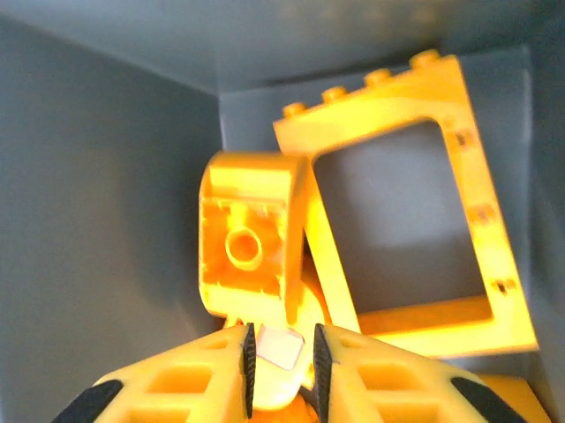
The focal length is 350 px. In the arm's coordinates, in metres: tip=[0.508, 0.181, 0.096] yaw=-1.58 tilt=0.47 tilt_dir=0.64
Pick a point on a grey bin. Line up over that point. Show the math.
Grey bin: at (124, 92)
Where the gripper would land: (315, 295)
Offset right in the picture ≈ -0.053 m
Offset up in the picture ≈ 0.072 m
Picture right, in the arm's axes = (cos(yaw), sin(yaw)) = (cos(-1.58), sin(-1.58)) = (-0.009, -1.000)
Picture up, in the arm's axes = (-sin(yaw), cos(yaw)) = (1.000, -0.009)
Move = offset right · picture right + offset up · picture up = -0.053 · (-0.009, -1.000) + 0.072 · (1.000, -0.009) = (0.072, 0.052) m
Target = tip + move = (0.508, 0.181) + (0.072, 0.052) = (0.580, 0.233) m
Distance to move = √(0.072² + 0.052²) = 0.089 m
Lined up to begin with (within 0.02 m)? 0.089 ≥ 0.02, so no
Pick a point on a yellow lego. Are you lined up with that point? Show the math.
Yellow lego: at (489, 323)
Where the gripper would land: (315, 295)
Offset right in the picture ≈ 0.059 m
Offset up in the picture ≈ -0.004 m
Picture right, in the arm's axes = (cos(yaw), sin(yaw)) = (cos(-1.58), sin(-1.58)) = (-0.009, -1.000)
Picture up, in the arm's axes = (-sin(yaw), cos(yaw)) = (1.000, -0.009)
Move = offset right · picture right + offset up · picture up = 0.059 · (-0.009, -1.000) + (-0.004) · (1.000, -0.009) = (-0.005, -0.059) m
Target = tip + move = (0.508, 0.181) + (-0.005, -0.059) = (0.503, 0.122) m
Distance to move = √((-0.005)² + (-0.059)²) = 0.059 m
Lined up (within 0.02 m)? 0.059 ≥ 0.02, so no
